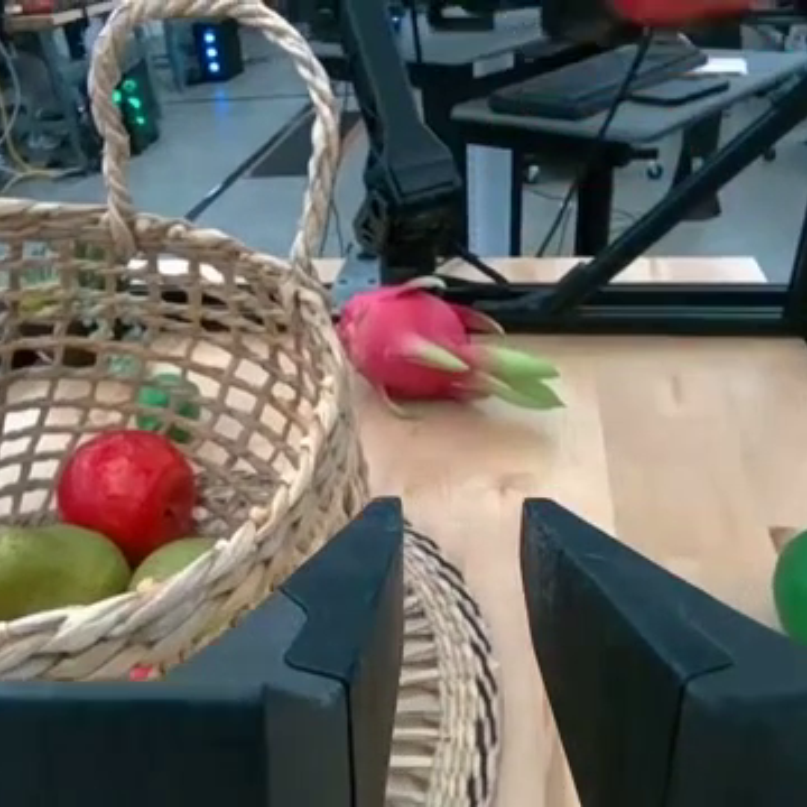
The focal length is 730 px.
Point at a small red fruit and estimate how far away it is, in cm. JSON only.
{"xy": [124, 480], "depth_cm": 41.4}
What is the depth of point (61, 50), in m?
3.924
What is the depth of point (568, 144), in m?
1.063
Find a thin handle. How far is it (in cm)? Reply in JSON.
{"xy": [119, 225], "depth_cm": 37.0}
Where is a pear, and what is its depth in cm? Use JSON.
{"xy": [50, 568], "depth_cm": 34.9}
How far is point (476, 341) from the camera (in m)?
0.606
